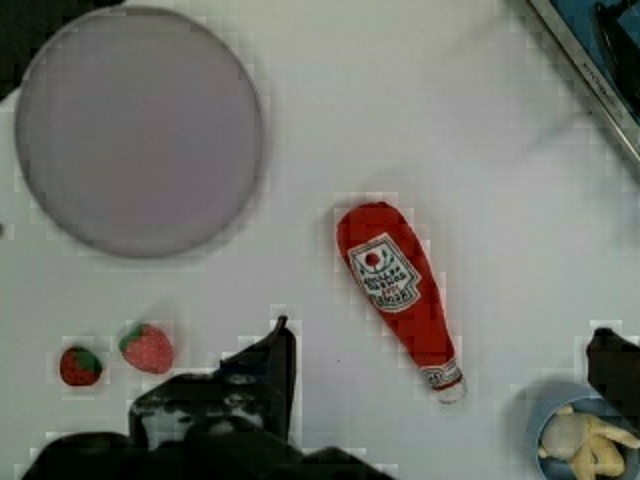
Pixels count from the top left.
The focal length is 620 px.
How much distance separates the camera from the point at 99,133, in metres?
0.572 m

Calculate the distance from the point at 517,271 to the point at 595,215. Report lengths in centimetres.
9.5 cm

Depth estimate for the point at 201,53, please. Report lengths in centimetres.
55.4 cm

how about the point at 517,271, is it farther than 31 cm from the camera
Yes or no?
yes

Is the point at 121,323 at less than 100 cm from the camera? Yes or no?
yes

